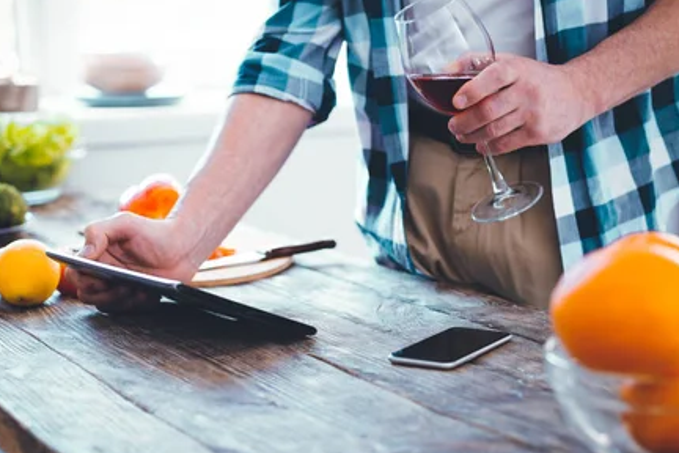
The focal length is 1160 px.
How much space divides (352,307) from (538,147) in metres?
0.33

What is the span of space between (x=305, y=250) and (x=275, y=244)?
101 millimetres

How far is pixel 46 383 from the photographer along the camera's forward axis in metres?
1.05

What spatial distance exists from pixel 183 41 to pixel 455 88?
1.88 m

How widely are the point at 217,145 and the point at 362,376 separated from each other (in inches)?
21.6

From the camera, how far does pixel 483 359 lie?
3.53 feet

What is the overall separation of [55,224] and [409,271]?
72cm

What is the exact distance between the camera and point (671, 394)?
0.73 m

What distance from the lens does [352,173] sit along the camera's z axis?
9.42 feet

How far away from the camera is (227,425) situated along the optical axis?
92 centimetres

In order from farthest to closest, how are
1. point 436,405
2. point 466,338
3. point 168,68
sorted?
point 168,68, point 466,338, point 436,405

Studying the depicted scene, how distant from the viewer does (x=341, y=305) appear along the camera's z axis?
134 cm

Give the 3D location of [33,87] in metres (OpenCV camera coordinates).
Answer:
(-0.66, -0.30, 2.51)

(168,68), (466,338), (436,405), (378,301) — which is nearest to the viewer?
(436,405)

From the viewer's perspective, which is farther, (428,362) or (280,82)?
(280,82)

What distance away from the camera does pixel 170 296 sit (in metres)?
1.19

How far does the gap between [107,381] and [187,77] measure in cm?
200

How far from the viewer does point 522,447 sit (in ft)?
2.76

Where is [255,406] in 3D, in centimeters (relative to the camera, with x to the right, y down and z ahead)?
(-7, 15, 96)

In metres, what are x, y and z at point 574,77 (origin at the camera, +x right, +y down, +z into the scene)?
(0.25, -0.16, 1.24)

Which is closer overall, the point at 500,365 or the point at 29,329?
the point at 500,365

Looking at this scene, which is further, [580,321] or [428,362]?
[428,362]

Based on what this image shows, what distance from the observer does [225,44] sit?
2.99 m
